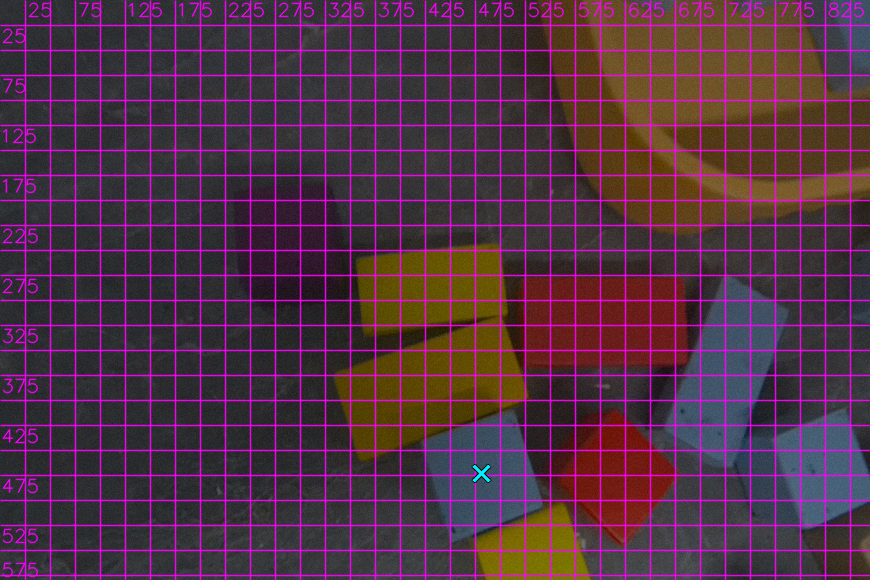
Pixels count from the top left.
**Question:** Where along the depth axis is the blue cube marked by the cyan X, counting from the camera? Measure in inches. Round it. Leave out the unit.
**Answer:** 7

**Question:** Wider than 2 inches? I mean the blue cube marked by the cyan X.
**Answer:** no

